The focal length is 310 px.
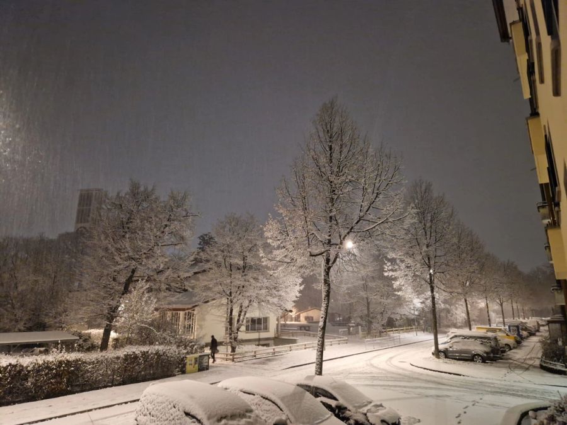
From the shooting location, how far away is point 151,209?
20688 mm

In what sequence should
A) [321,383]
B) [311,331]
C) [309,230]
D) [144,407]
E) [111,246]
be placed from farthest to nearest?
[311,331], [111,246], [309,230], [321,383], [144,407]

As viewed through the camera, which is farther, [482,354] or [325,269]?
[482,354]

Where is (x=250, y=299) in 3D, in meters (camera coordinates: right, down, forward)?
(-2.80, 7.36, 26.33)

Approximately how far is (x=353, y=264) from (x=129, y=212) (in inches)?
588

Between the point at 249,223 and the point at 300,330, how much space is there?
28.3m

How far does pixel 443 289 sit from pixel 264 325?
19.1 m

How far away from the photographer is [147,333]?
20031mm

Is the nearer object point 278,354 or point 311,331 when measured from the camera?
point 278,354

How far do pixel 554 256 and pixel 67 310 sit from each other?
28.6 metres

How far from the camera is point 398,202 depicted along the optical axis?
1291 centimetres

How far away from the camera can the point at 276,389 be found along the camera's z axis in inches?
296

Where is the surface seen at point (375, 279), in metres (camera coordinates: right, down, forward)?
(12.97, 9.48, 43.72)

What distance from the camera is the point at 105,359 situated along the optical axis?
14.4 meters

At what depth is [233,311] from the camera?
26906mm

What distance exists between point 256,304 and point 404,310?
26.9 meters

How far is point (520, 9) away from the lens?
275 inches

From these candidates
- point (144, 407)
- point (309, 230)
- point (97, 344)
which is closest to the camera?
point (144, 407)

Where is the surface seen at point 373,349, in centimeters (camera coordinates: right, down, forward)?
(815, 1248, 2825)

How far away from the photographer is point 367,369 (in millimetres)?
18938

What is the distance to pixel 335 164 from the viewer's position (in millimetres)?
13984

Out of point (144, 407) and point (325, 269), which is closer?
point (144, 407)

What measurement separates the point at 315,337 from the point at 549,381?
27.2 metres
